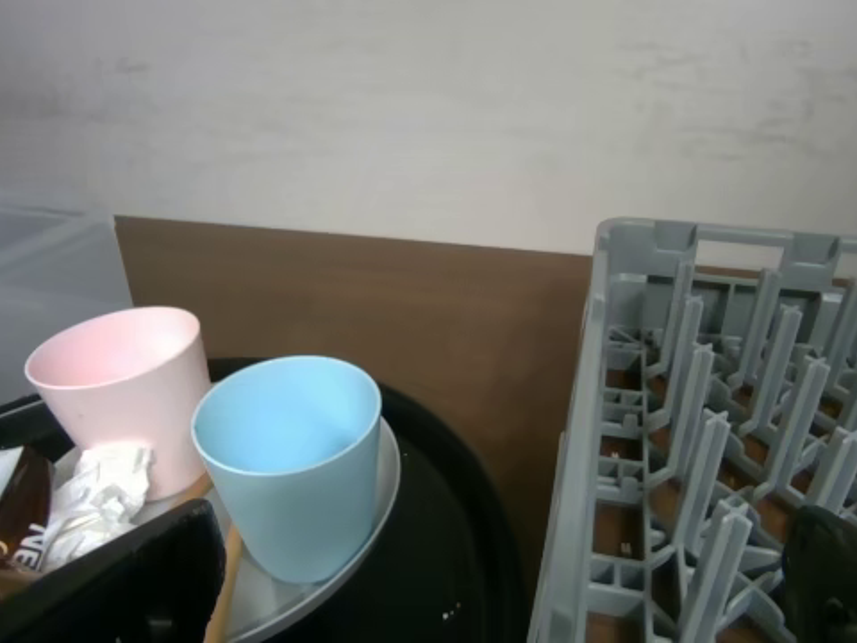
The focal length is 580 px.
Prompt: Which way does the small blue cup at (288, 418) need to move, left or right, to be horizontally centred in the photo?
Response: right

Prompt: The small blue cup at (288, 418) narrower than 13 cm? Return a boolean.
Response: true

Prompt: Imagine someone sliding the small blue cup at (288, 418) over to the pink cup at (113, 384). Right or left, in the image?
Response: left

